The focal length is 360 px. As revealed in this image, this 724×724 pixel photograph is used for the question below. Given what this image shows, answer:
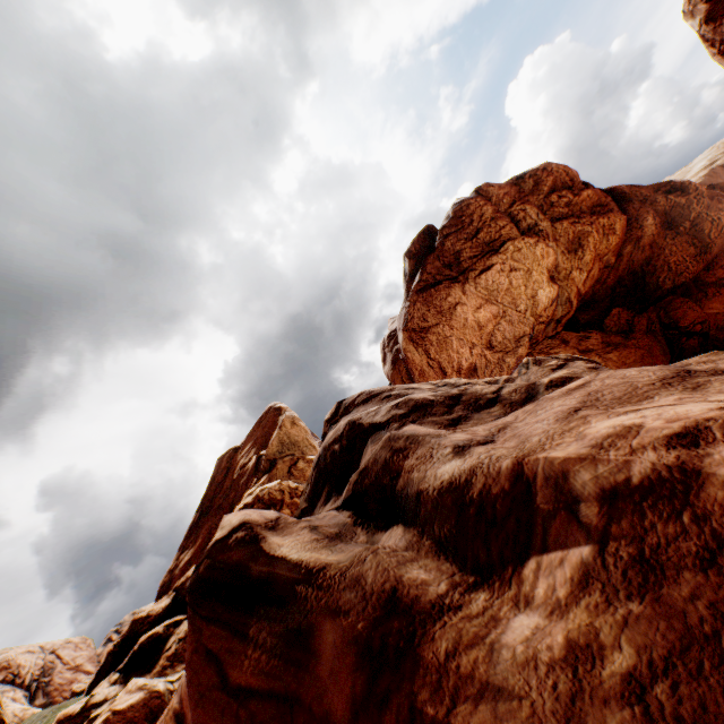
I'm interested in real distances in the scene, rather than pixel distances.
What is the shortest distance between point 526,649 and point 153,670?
1716cm

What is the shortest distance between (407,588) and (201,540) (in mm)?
23882

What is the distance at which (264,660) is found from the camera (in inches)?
193

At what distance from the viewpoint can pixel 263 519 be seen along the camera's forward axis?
755 cm

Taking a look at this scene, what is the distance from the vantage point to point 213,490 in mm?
26719

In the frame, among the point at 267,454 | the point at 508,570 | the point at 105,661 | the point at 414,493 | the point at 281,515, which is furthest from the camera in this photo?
the point at 267,454

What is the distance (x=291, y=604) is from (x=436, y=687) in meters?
2.43

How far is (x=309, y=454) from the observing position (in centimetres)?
2419

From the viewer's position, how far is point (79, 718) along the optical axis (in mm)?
13086

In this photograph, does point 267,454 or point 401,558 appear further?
point 267,454

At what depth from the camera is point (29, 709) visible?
6881 cm

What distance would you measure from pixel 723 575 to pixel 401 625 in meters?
3.08

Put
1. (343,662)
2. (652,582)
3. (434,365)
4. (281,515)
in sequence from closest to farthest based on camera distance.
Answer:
(652,582) → (343,662) → (281,515) → (434,365)

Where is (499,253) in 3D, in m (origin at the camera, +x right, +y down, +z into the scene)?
(10.45, -8.21, 27.52)

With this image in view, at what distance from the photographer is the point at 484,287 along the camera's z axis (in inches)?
1111

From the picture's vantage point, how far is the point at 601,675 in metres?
2.80

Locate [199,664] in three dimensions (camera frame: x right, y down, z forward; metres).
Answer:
(-2.44, 4.55, 5.44)

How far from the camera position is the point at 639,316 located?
3288 centimetres

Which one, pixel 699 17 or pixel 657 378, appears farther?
pixel 699 17

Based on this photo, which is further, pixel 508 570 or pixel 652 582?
pixel 508 570

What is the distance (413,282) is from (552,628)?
32.8 meters

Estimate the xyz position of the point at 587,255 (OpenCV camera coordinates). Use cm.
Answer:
(1739, -824, 2789)

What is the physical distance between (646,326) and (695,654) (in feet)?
127
